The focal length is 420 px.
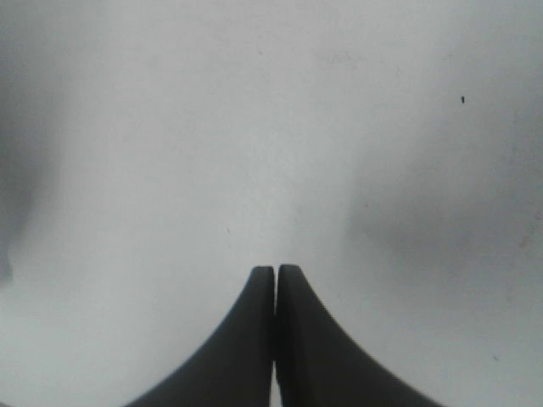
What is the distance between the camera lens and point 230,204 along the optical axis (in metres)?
0.195

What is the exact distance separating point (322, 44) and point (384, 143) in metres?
0.048

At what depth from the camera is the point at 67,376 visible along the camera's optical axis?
9.27 inches

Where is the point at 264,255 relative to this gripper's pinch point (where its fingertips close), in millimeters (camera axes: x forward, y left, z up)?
(73, 4, 0)

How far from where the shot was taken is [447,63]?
16.1 cm

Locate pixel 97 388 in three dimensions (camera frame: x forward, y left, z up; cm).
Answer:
(22.9, 9.3, -10.8)

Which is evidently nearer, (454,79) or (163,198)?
(454,79)

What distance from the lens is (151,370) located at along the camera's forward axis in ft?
0.715

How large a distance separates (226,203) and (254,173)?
0.020 metres

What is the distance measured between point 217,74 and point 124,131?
0.055 m

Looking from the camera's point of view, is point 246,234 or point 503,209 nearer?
point 503,209

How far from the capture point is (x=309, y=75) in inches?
6.97

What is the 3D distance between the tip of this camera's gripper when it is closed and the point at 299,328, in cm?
3.6

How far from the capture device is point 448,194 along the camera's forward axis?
0.549 feet

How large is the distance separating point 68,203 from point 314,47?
0.146 meters

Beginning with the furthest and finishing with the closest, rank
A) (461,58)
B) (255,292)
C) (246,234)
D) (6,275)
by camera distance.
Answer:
(6,275), (246,234), (461,58), (255,292)

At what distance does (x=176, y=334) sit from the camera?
21.1 centimetres

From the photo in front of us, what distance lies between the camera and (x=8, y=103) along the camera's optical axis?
0.735 feet

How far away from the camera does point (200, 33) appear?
18.9cm

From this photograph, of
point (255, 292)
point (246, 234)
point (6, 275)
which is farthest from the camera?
point (6, 275)

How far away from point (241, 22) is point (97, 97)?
8.1cm

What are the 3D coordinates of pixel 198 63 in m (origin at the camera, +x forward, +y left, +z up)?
(0.191, 0.033, 0.056)

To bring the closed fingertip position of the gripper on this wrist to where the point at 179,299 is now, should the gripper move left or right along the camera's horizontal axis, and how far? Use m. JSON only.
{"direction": "left", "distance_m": 0.046}

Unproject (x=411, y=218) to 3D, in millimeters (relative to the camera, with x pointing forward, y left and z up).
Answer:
(173, -57, -13)

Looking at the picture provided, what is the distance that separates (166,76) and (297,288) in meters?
0.132

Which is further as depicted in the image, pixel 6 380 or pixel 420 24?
pixel 6 380

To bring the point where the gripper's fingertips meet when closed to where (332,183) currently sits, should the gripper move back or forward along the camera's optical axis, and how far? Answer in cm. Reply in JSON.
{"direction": "forward", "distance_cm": 6.0}
